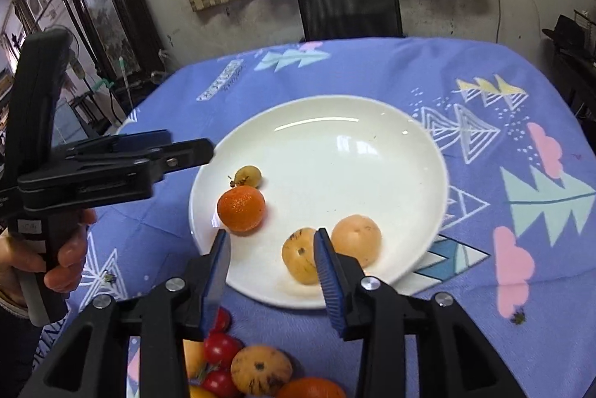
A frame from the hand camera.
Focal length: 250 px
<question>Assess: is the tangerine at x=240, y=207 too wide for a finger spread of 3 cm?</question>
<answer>Yes.</answer>
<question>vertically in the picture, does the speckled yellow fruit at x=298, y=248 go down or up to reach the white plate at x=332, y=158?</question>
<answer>Up.</answer>
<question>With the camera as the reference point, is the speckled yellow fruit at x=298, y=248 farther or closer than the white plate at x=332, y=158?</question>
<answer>Closer.</answer>
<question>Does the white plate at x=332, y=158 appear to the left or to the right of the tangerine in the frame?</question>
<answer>Right.</answer>
